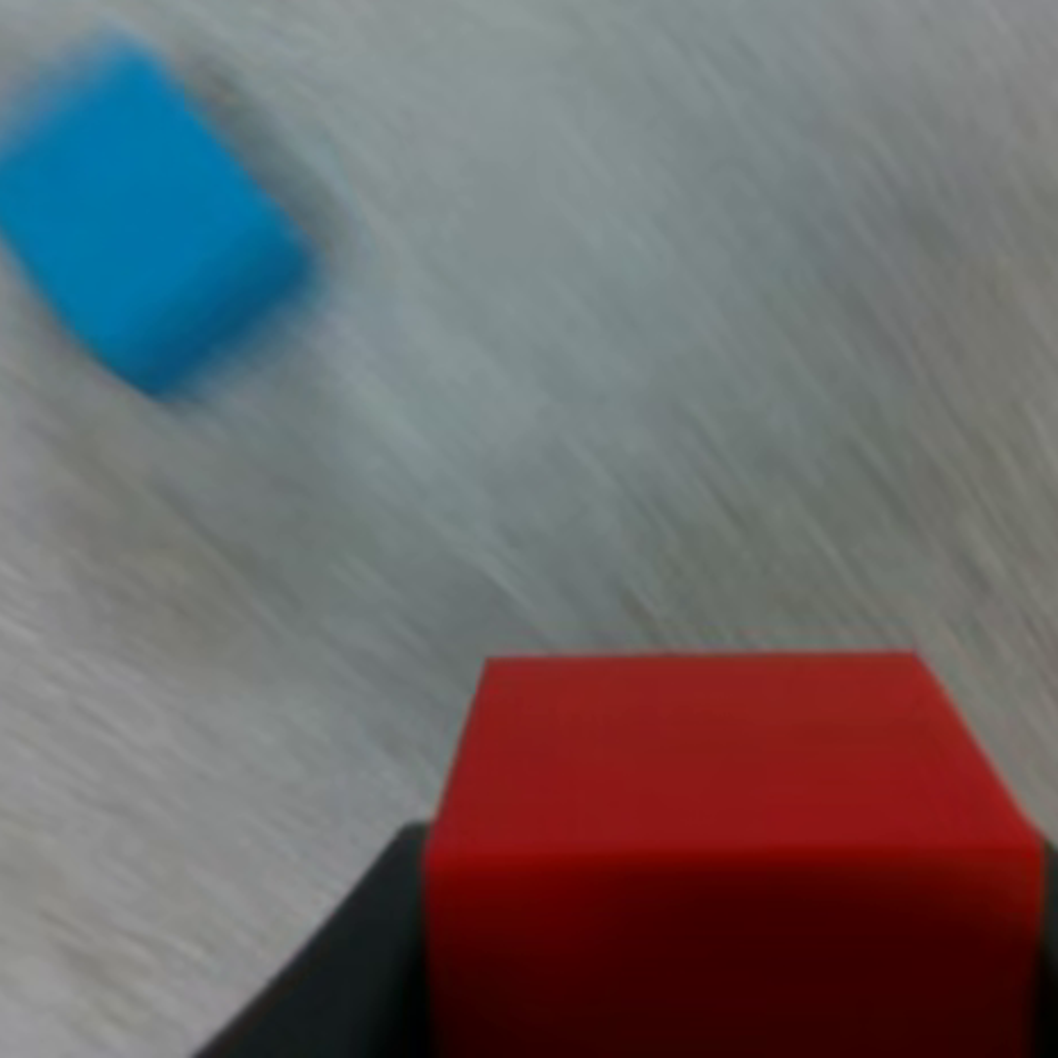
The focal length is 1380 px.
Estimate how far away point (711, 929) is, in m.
0.093
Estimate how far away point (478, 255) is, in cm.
24.5
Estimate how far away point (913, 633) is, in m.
0.273
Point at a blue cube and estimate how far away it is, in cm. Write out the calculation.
Location: (133, 205)
Edges: (42, 295), (225, 141)
Size in the image = sqrt((225 - 42)**2 + (295 - 141)**2) = 239 px
Physical size ~ 3.8 cm
Distance from the camera = focal length * physical size / size in the image = 1380 * 3.8 / 239 = 21.9 cm
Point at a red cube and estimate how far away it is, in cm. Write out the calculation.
Location: (733, 840)
Edges: (426, 855), (1040, 855)
Size in the image = 1040 - 426 = 614 px
Physical size ~ 4.1 cm
Distance from the camera = focal length * physical size / size in the image = 1380 * 4.1 / 614 = 9.2 cm
